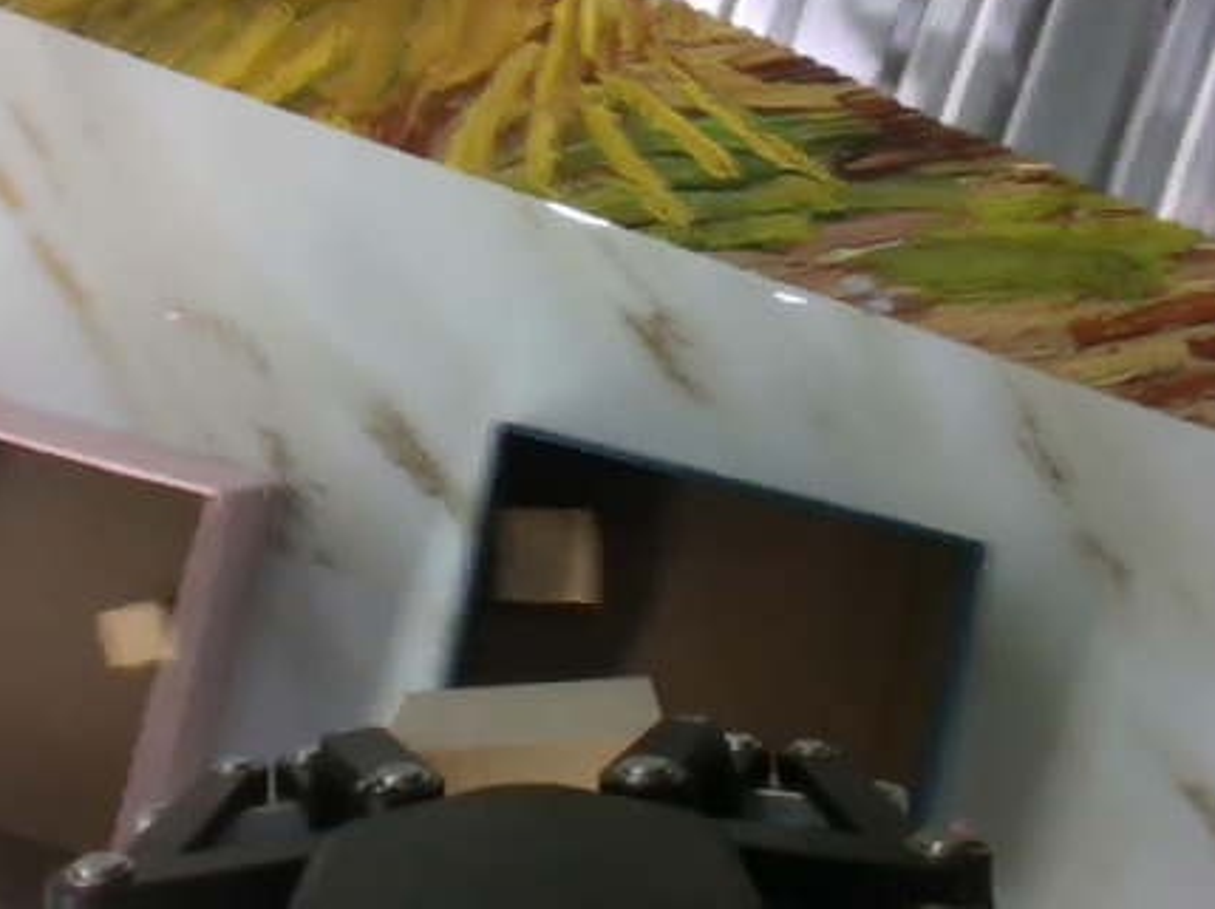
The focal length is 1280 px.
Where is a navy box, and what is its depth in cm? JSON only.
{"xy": [783, 601], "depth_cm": 43.7}
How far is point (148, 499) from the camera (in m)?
0.445
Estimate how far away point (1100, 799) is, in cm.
43.5
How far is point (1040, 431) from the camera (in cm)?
43.8
